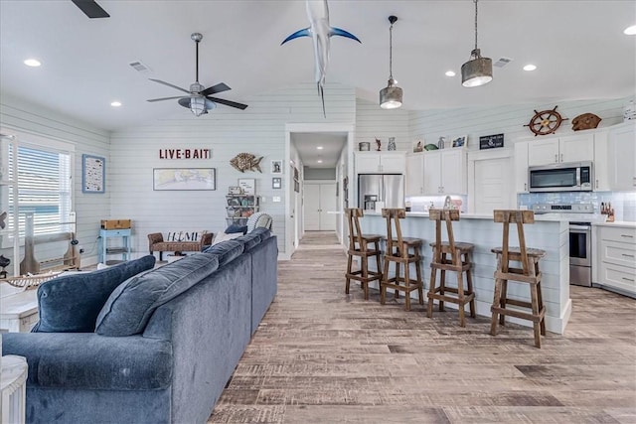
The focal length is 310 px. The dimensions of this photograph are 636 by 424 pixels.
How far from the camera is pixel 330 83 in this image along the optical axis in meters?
6.07

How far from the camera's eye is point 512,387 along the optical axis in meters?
1.91

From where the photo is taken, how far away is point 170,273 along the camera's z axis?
1432 mm

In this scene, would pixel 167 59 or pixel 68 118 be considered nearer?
pixel 167 59

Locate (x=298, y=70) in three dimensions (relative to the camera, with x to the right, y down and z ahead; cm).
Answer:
(-35, -254, 566)

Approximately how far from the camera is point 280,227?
6211 millimetres

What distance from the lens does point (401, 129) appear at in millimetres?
6457

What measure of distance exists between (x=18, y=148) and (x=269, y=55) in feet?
12.3

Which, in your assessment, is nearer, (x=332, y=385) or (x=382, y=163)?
(x=332, y=385)

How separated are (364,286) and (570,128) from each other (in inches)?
168

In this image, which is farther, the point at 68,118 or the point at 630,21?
the point at 68,118

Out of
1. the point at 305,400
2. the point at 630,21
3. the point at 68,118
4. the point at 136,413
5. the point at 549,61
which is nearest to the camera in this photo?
the point at 136,413

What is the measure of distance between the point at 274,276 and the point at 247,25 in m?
3.13

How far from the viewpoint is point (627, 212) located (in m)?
4.30

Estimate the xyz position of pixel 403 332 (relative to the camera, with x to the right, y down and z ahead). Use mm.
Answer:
(741, 1037, 2713)

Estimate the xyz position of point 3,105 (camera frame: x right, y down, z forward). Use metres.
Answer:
(-4.09, -1.38, 4.09)

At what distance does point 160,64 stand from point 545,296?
5.22 m

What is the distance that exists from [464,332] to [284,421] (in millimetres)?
1785

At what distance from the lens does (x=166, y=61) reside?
13.9 feet

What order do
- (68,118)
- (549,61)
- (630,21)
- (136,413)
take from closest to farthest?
1. (136,413)
2. (630,21)
3. (549,61)
4. (68,118)

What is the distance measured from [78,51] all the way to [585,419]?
5.51 m

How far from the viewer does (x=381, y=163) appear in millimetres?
6062

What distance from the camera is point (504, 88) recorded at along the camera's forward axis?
195 inches
